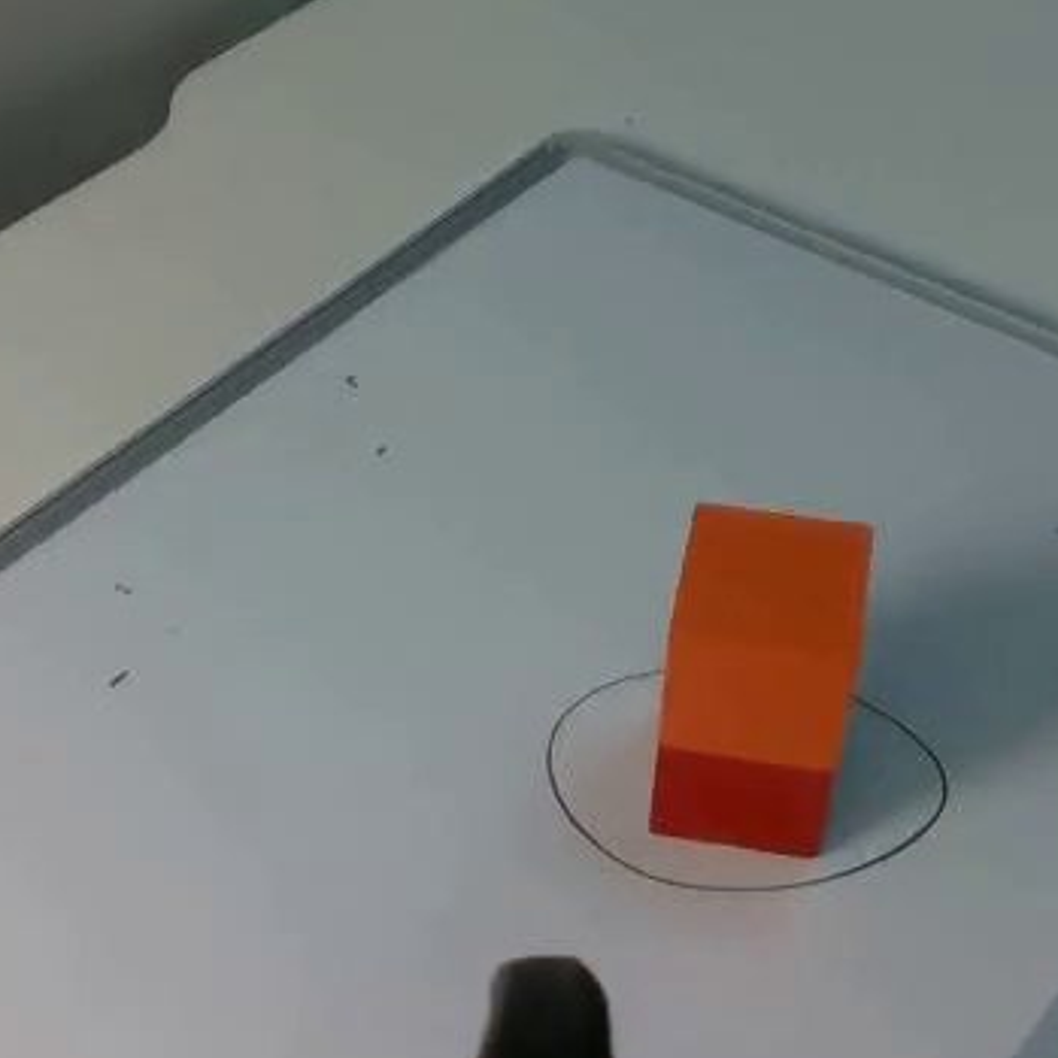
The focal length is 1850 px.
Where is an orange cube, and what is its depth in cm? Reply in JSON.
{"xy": [768, 619], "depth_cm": 48.1}
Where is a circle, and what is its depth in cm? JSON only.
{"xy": [598, 756], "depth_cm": 57.8}
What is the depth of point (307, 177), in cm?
83.1
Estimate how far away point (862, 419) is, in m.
0.688
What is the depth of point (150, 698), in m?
0.608
